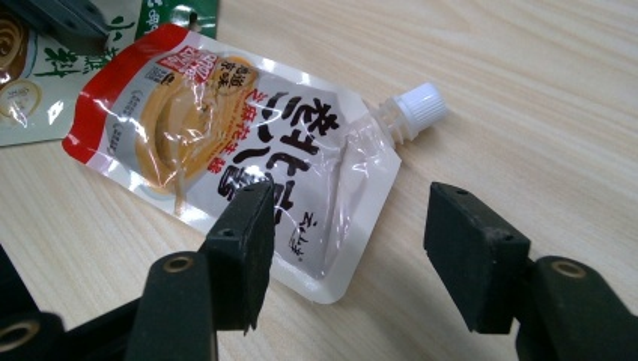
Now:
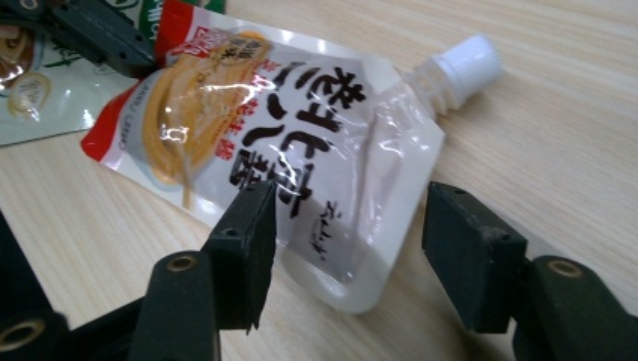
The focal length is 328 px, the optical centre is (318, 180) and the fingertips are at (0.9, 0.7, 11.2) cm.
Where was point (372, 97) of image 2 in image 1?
[344, 125]
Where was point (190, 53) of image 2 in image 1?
[185, 74]
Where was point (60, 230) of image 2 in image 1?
[47, 232]
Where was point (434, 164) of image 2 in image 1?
[392, 184]
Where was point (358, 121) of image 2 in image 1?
[332, 145]
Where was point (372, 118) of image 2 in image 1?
[344, 144]
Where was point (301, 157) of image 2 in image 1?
[284, 174]
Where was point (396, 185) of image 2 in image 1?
[362, 201]
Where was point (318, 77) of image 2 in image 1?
[299, 106]
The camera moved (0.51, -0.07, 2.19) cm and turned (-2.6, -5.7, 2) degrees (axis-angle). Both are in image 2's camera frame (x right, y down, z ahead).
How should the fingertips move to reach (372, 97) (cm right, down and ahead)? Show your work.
Match in image 1: (344, 125)
Lens distortion: small, but there's too little parallax to triangulate reliably
Depth ≈ 11.8 cm
Right of the camera = (x − centre x) × depth / focal length = (372 − 318) × 11.8 / 328 = 1.9 cm
Down from the camera = (y − centre y) × depth / focal length = (97 − 180) × 11.8 / 328 = -3.0 cm
Offset = (right, down, depth) − fingertips = (1.9, -3.0, 11.8) − (0.9, 0.7, 11.2) = (1.0, -3.7, 0.6) cm
Would closing now pinch that exact spot? no
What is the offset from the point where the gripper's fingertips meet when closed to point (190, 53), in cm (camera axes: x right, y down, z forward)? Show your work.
Match in image 1: (185, 74)
Lens distortion: small
With the camera's turn undone = (185, 74) rotated by (2.6, 5.7, -2) degrees = (216, 65)
Shift in x = 216 − 190 = 26 px
Pixels from centre = 216 − 318 = -102 px
Depth = (focal length × move right − pixels from centre × move ahead) / shift = (328 × 0.51 − (-102) × 2.19) / 26 = (167.28 − (-223.38)) / 26 = 390.66 / 26 = 15.0 cm
Right of the camera = (x − centre x) × depth / focal length = (190 − 318) × 15.0 / 328 = -5.9 cm
Down from the camera = (y − centre y) × depth / focal length = (53 − 180) × 15.0 / 328 = -5.8 cm
Offset = (right, down, depth) − fingertips = (-5.9, -5.8, 15.0) − (0.9, 0.7, 11.2) = (-6.8, -6.5, 3.8) cm
Would closing now pinch that exact spot? no
